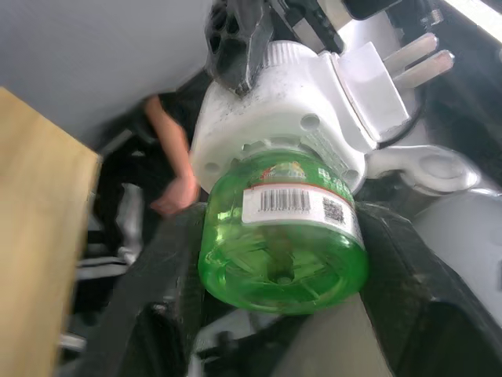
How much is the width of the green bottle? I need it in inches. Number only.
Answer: 1.5
